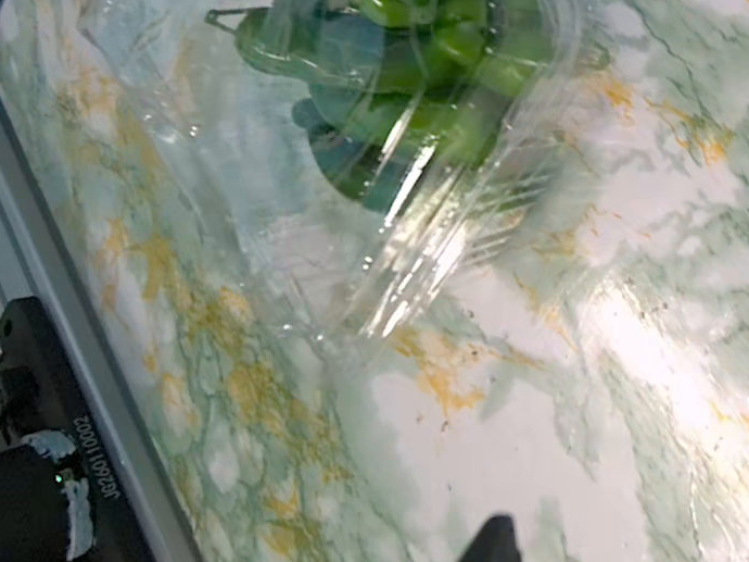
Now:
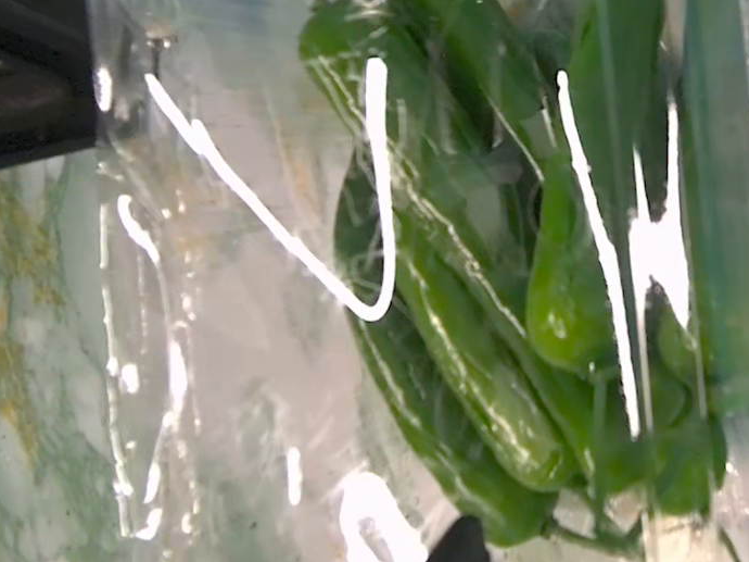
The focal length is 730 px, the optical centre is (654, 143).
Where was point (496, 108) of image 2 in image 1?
moved
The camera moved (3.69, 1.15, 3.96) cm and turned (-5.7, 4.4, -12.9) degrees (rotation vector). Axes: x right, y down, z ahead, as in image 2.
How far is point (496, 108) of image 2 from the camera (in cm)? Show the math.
Same point in image 1: it moved, so can't triangulate
Depth: about 14.4 cm
